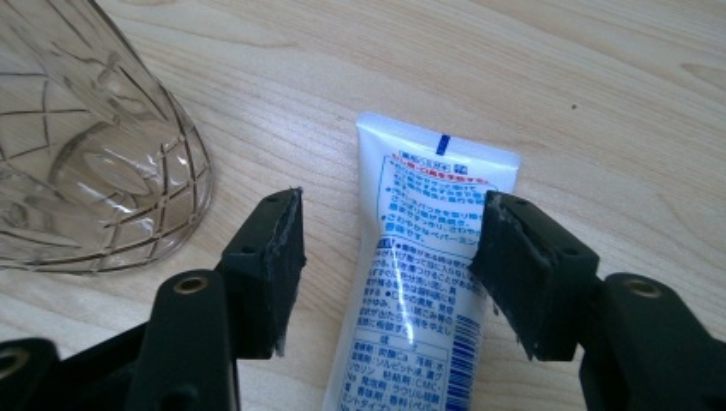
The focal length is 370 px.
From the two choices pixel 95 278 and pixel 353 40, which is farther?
pixel 353 40

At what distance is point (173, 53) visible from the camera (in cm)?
16.5

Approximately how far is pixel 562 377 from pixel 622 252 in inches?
1.96

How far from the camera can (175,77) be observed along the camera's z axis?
161 millimetres

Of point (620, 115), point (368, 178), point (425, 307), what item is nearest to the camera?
point (425, 307)

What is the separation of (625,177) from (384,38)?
11.3cm

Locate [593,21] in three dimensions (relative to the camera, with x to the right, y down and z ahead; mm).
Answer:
(103, -82, 164)

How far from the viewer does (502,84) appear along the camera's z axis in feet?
0.509

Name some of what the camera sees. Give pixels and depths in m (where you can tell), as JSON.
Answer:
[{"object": "white tube", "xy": [420, 283], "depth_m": 0.099}, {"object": "clear cut-pattern glass", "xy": [95, 146]}]

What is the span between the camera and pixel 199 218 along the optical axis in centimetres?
13.9

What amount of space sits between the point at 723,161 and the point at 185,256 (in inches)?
8.17

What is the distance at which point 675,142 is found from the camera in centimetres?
14.6

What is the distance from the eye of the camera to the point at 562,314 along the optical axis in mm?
70

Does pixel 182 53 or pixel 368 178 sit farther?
pixel 182 53

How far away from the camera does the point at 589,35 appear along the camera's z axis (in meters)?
0.162

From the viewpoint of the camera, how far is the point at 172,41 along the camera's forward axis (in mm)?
167

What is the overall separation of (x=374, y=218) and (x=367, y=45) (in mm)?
97

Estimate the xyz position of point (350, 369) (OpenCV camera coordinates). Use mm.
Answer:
(-3, 42, 95)
